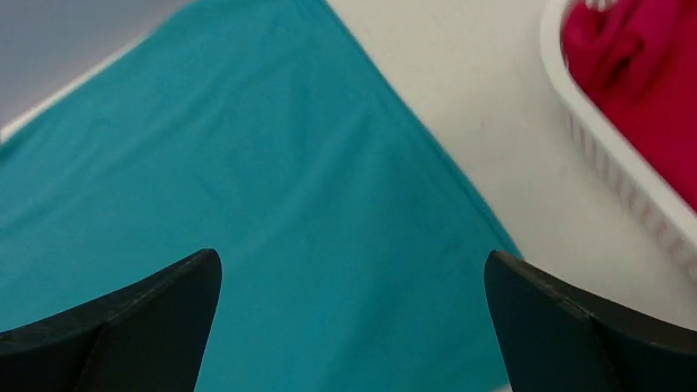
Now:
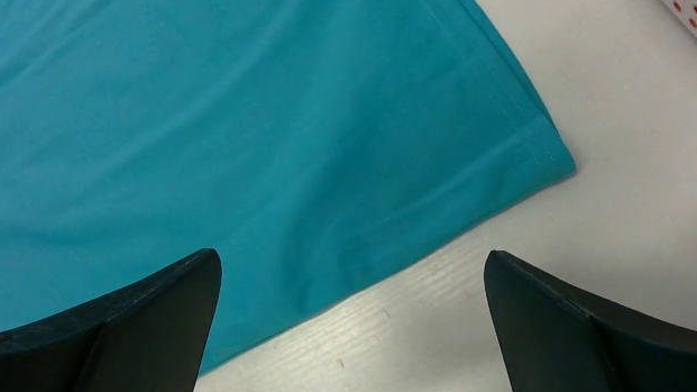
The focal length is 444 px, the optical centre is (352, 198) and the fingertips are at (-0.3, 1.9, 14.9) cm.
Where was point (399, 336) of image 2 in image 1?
out of view
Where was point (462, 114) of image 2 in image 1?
[470, 291]
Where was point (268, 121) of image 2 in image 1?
[294, 286]
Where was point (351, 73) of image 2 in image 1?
[371, 247]
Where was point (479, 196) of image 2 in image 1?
[487, 371]
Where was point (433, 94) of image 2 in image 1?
[444, 271]
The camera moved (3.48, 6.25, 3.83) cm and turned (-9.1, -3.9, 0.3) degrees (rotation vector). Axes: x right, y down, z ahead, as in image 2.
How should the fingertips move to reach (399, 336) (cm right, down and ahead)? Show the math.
In image 1: out of view, so can't triangulate
Depth by eye ~ 23.9 cm
Right of the camera = (x - centre x) * depth / focal length = (399 - 352) * 23.9 / 444 = 2.5 cm
Down from the camera = (y - centre y) * depth / focal length = (336 - 198) * 23.9 / 444 = 7.4 cm
From the fingertips = (right, down, depth) - fingertips = (2.5, 7.4, 23.9) - (-0.3, 1.9, 14.9) = (2.8, 5.5, 9.0) cm
Between the fingers? no
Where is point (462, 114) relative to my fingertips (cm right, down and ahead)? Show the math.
In image 1: (470, 291)
Lens distortion: small
With the camera's turn undone = (470, 291) rotated by (9.1, 3.9, -0.3) degrees = (501, 220)
Parallax in y = 220 - 114 = 106 px
Pixels from centre = 220 - 198 = 22 px
Depth = (focal length * move down - pixels from centre * move ahead) / parallax = (444 * 6.25 - 22 * 3.83) / 106 = (2775 - 84.26) / 106 = 2690.74 / 106 = 25.4 cm
Right of the camera = (x - centre x) * depth / focal length = (462 - 352) * 25.4 / 444 = 6.3 cm
Down from the camera = (y - centre y) * depth / focal length = (114 - 198) * 25.4 / 444 = -4.8 cm
From the fingertips = (right, down, depth) - fingertips = (6.3, -4.8, 25.4) - (-0.3, 1.9, 14.9) = (6.6, -6.7, 10.5) cm
Between the fingers? no
